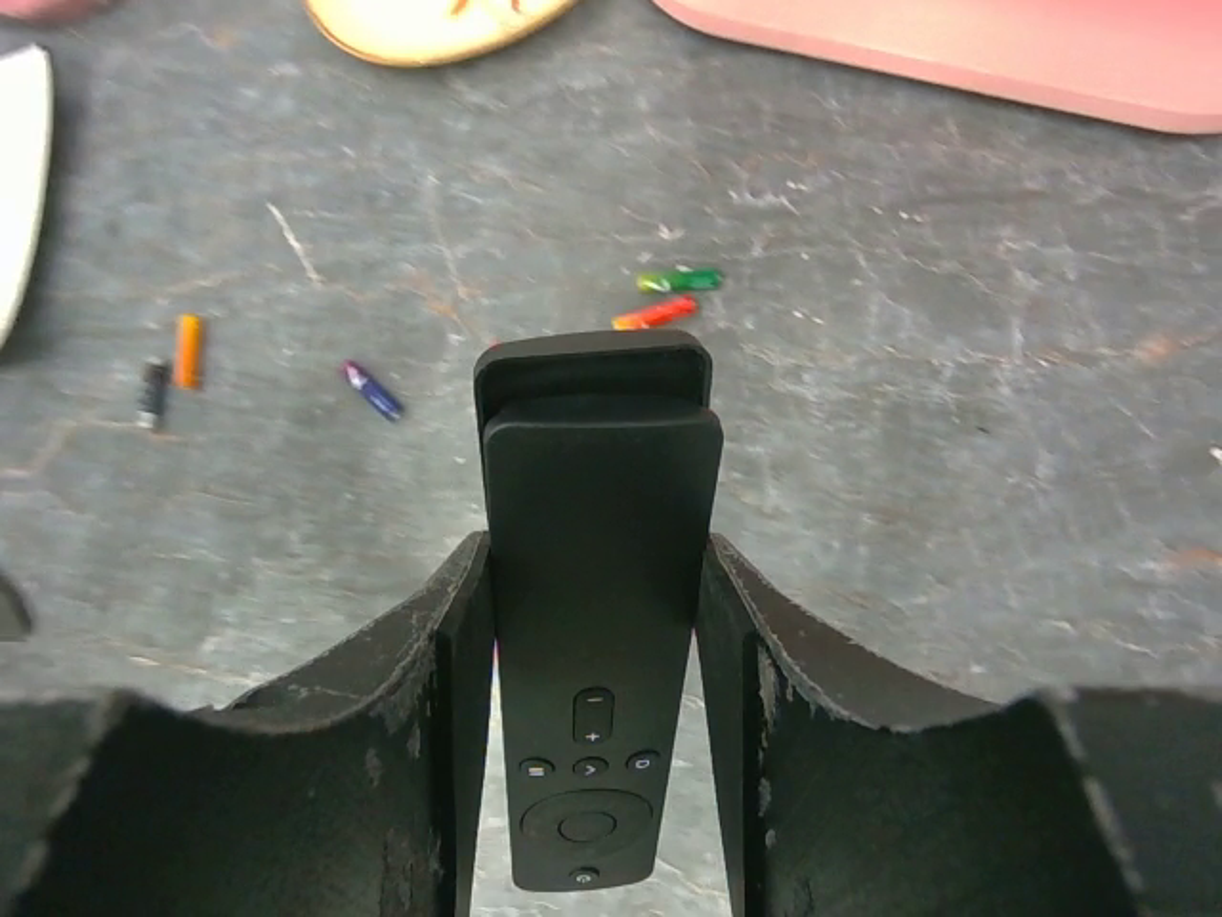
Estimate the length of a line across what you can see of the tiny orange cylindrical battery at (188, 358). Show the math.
Actual span ≈ 4.2 cm
Endpoints: (187, 386), (191, 316)
Span in pixels = √((191 - 187)² + (386 - 316)²) = 70 px
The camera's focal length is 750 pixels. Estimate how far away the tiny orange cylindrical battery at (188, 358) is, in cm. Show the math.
Depth = focal length · actual span / span in pixels = 750 · 4.2 / 70 = 45.0 cm
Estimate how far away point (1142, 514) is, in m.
0.340
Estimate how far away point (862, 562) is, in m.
0.354
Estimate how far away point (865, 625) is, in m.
0.348
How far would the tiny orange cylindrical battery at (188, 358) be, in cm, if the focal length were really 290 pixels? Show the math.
Depth = focal length · actual span / span in pixels = 290 · 4.2 / 70 = 17.4 cm
